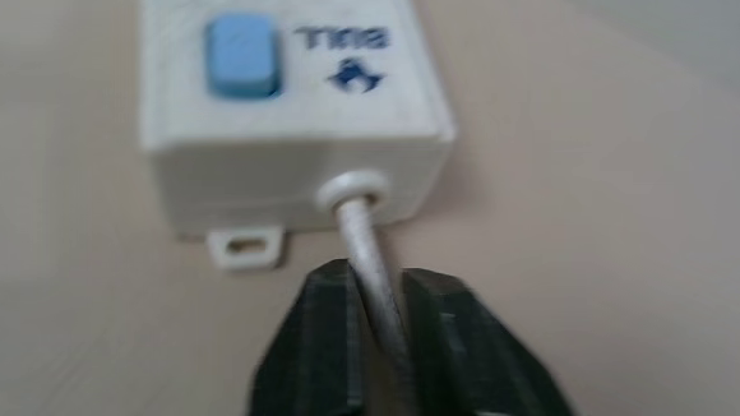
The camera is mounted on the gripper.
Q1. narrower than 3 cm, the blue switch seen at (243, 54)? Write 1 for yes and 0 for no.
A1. 1

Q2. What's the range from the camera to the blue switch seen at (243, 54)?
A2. ~9 cm

